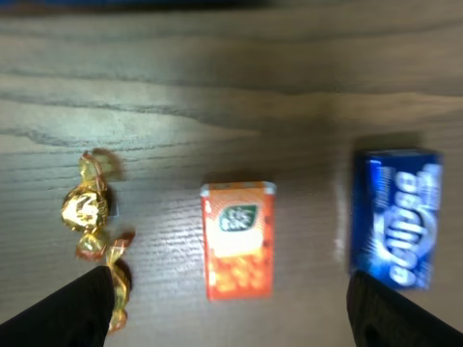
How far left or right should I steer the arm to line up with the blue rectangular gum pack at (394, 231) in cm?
Right by 8.3 centimetres.
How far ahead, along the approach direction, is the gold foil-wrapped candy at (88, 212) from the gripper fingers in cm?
5.4 centimetres.
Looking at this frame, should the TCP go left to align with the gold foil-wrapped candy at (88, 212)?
Yes.
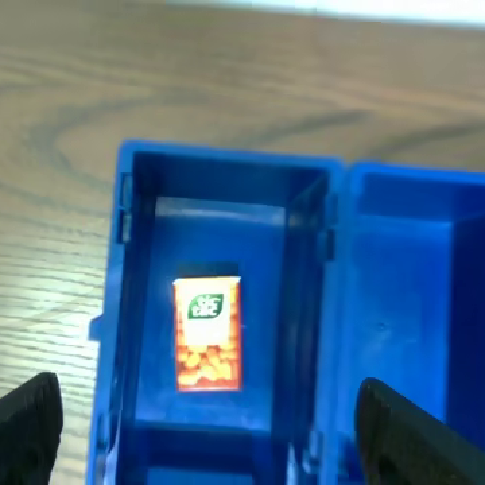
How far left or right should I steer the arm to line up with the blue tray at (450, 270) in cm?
Right by 13.7 centimetres.
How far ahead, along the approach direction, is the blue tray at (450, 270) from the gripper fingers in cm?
16.0 centimetres.
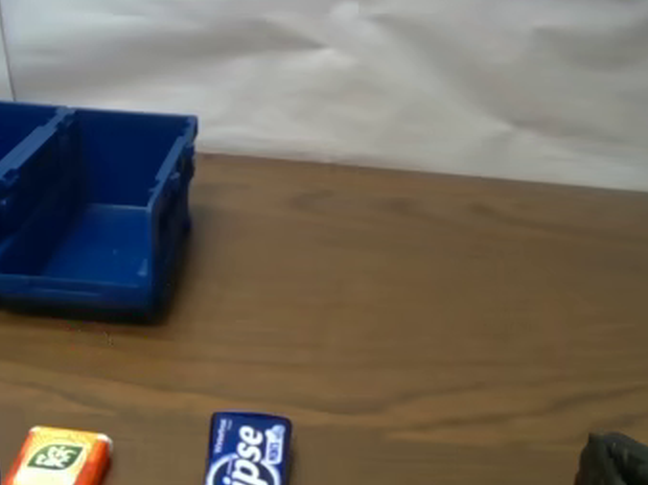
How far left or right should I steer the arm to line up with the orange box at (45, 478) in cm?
Left by 10.7 centimetres.
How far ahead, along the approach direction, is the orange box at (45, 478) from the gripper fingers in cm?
11.0 centimetres.
